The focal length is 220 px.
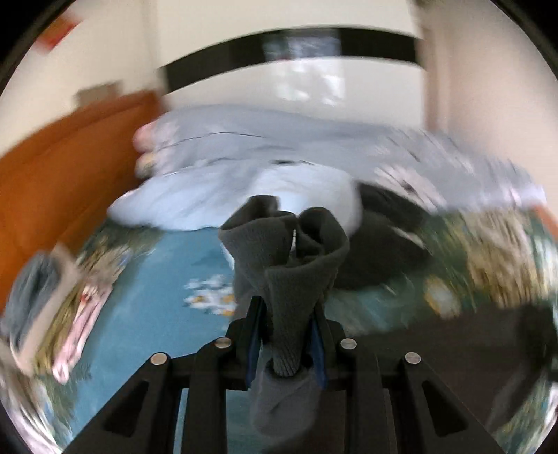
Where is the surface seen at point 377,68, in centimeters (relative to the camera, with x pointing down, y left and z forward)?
(-120.1, -66.5, 101.7)

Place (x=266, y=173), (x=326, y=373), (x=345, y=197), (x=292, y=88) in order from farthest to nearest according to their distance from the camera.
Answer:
(x=292, y=88) > (x=266, y=173) > (x=345, y=197) > (x=326, y=373)

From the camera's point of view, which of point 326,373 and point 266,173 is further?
point 266,173

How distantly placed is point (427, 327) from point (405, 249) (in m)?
0.138

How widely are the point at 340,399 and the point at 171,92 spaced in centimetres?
181.7

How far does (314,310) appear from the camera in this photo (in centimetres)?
9.8

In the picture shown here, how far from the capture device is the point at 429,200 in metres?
0.420

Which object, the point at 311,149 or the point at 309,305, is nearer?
the point at 309,305

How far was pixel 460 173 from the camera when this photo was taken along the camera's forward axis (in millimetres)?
455

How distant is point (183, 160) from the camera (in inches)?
31.93

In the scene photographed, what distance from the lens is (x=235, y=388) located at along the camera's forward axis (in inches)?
2.43

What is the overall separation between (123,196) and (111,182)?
297 mm

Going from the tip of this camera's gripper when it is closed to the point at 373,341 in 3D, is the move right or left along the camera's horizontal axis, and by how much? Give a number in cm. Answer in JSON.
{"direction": "right", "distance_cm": 12.8}

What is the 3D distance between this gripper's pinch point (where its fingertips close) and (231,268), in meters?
0.304

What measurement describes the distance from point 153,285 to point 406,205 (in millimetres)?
583

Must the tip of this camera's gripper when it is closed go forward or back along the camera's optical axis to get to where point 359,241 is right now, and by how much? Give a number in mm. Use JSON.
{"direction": "forward", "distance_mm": 200}

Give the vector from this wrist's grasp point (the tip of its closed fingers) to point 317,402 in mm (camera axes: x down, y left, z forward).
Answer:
(155, -42, 65)

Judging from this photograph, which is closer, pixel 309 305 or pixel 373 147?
pixel 309 305

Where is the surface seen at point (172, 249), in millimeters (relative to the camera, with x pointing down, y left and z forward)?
(22, 276, 494)

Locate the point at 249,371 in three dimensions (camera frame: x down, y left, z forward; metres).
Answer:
(0.046, 0.011, 0.065)

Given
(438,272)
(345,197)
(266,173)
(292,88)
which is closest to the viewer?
(438,272)

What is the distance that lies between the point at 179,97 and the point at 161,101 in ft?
0.771

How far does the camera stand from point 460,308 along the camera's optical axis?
0.808 feet

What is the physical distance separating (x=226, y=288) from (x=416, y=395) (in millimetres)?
367

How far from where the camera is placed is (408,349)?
231 millimetres

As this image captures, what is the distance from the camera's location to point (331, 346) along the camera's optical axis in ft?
0.242

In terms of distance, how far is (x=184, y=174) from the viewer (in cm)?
56.7
